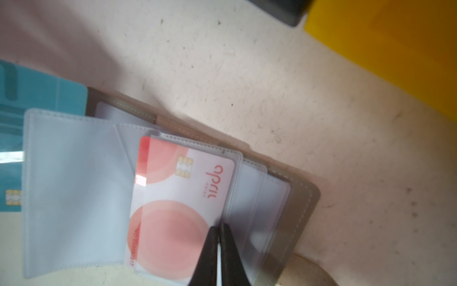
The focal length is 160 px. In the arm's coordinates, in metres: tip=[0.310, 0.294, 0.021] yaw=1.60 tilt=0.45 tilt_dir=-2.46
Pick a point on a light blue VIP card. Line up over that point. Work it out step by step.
Light blue VIP card: at (31, 88)
Going straight down, the gripper lands at: (221, 225)
Error right in the picture ≈ -0.090 m
Error up in the picture ≈ 0.078 m
Picture right, in the arm's axes = (cos(yaw), sin(yaw)) = (cos(1.60), sin(1.60)) = (-0.029, 1.000)
Picture up, in the arm's axes = (-sin(yaw), cos(yaw)) = (-1.000, -0.029)
Move = error right × picture right + error up × picture up = -0.090 × (-0.029, 1.000) + 0.078 × (-1.000, -0.029) = (-0.075, -0.092) m
New position = tip + move = (0.310, 0.294) + (-0.075, -0.092) = (0.235, 0.202) m
Distance to move = √((-0.075)² + (-0.092)²) = 0.119 m
Lined up already (within 0.02 m)? 0.119 ≥ 0.02, so no
